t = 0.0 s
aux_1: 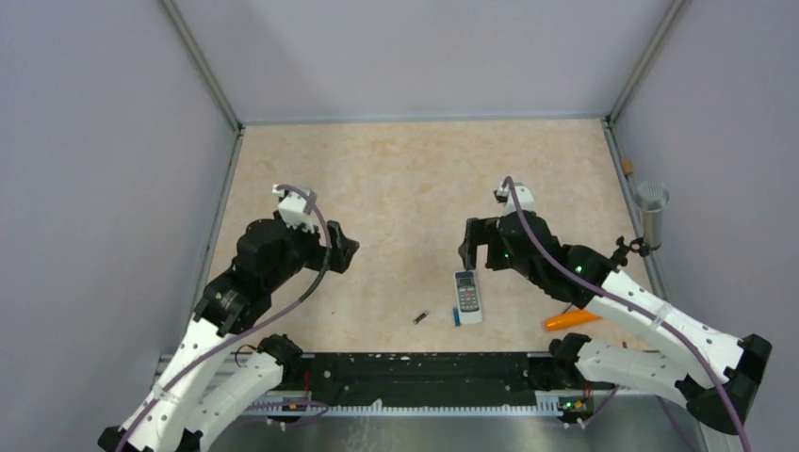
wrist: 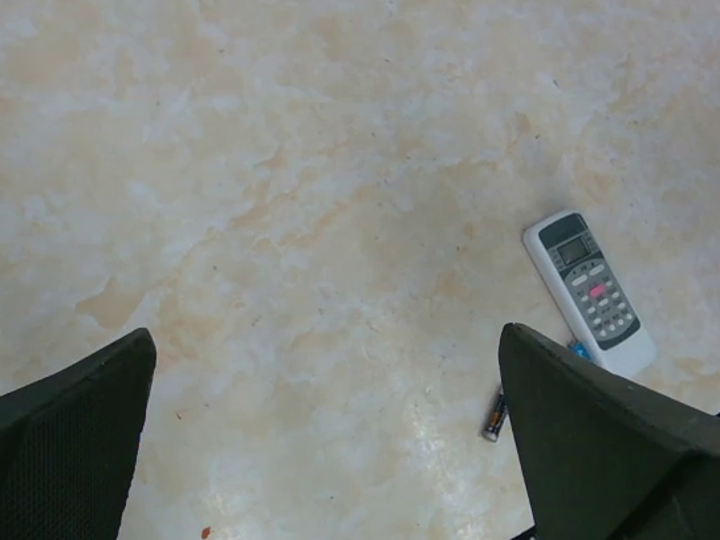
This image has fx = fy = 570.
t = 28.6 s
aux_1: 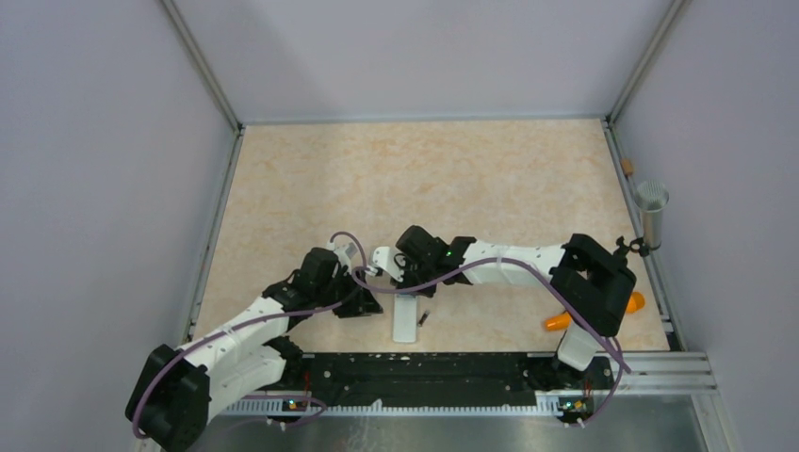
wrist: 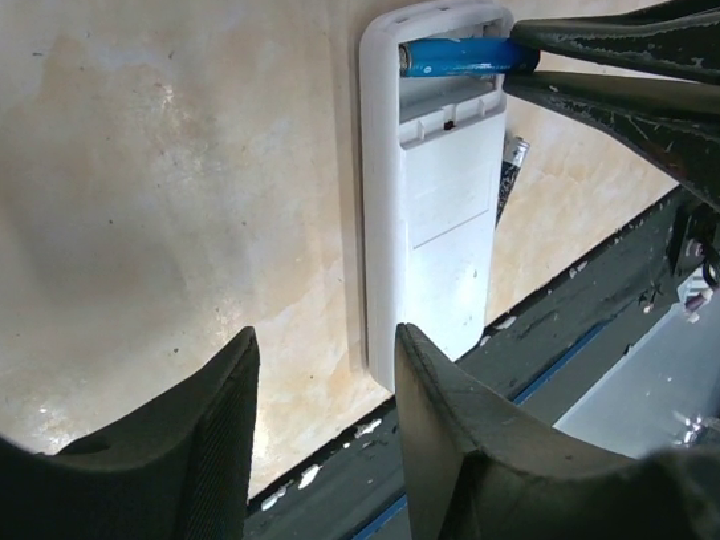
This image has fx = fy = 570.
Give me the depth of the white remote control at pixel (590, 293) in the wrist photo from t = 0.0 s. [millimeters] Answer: 440 millimeters
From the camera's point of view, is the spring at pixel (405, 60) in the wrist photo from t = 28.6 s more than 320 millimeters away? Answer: No
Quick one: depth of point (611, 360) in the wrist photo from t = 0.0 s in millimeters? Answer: 434 millimeters
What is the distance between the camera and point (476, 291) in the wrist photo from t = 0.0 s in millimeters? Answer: 431 millimeters
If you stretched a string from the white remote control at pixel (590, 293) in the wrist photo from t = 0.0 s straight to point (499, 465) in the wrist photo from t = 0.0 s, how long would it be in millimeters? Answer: 145 millimeters
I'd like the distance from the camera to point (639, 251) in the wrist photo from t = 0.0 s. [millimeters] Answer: 487 millimeters
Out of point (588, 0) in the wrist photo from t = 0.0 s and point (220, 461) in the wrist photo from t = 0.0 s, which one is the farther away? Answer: Point (588, 0) in the wrist photo from t = 0.0 s
